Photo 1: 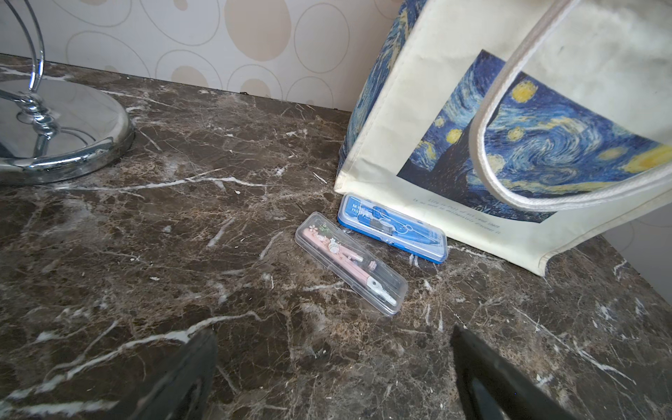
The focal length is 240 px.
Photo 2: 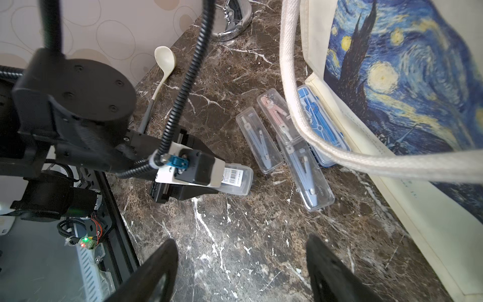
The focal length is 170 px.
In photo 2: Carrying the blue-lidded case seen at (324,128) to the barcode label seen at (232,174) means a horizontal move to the left in the frame.
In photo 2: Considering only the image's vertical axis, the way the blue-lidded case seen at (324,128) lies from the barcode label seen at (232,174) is up.
